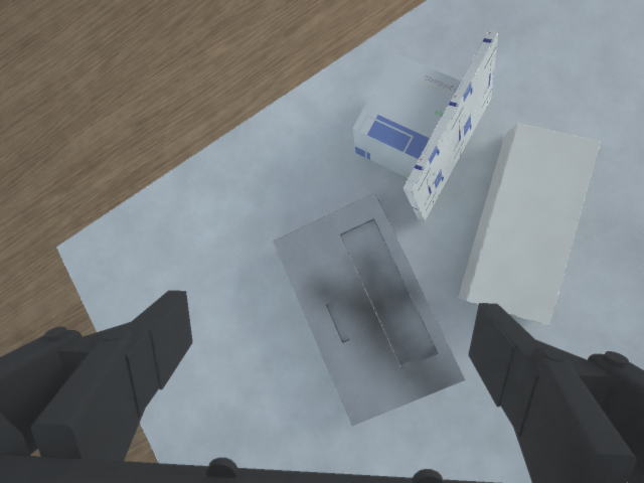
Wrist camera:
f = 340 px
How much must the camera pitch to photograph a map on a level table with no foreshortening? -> 9 deg
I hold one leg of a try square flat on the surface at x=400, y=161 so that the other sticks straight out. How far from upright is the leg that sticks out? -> 90 deg
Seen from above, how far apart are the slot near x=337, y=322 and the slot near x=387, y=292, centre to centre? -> 4.9 cm
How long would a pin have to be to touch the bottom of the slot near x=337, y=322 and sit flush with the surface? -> 0.7 cm
